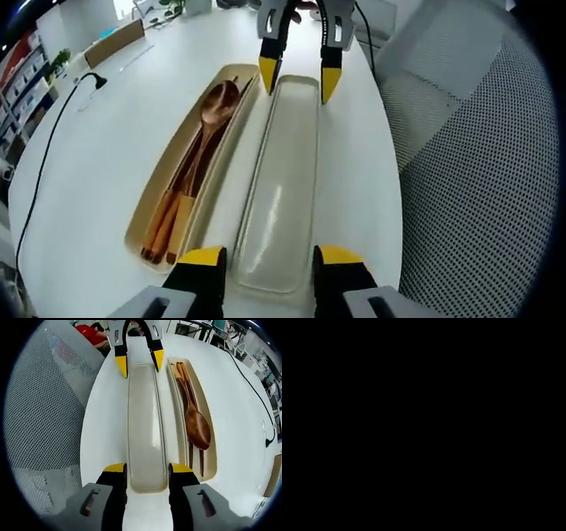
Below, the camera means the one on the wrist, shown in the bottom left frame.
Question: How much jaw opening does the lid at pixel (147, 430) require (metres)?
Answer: 0.050 metres

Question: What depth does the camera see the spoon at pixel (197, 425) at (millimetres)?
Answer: 113 millimetres

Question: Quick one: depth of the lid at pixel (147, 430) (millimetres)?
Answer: 134 millimetres

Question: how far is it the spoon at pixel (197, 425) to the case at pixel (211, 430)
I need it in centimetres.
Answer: 2.9 centimetres

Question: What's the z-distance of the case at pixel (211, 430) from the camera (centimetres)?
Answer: 11.3 centimetres

